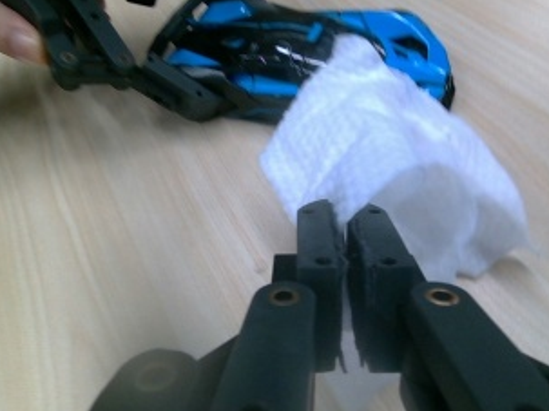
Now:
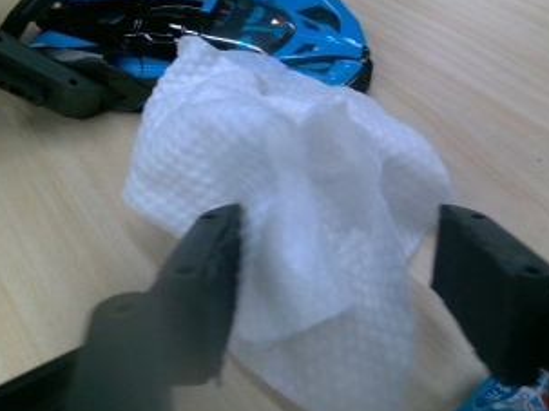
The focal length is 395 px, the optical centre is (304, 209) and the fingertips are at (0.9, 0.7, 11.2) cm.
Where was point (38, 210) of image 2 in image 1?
[164, 194]
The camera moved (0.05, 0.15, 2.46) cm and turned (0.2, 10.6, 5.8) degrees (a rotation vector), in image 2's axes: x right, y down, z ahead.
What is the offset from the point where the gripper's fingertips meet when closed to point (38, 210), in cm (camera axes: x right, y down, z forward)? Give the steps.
In image 1: (164, 194)
Lens distortion: small
Without the rotation = (164, 194) rotated by (-0.2, -10.6, -5.8) degrees = (74, 214)
Parallax in x = 74 - 38 = 36 px
Pixels from centre = 74 - 304 = -230 px
Depth = (focal length * move right - pixels from centre * move ahead) / parallax = (395 * 0.05 - (-230) * 2.46) / 36 = (19.75 - (-565.8)) / 36 = 585.55 / 36 = 16.3 cm
Right of the camera = (x - centre x) * depth / focal length = (38 - 304) * 16.3 / 395 = -11.0 cm
Down from the camera = (y - centre y) * depth / focal length = (210 - 209) * 16.3 / 395 = 0.0 cm
Offset = (right, down, depth) - fingertips = (-11.0, 0.0, 16.3) - (0.9, 0.7, 11.2) = (-11.9, -0.7, 5.1) cm
Between the fingers? no
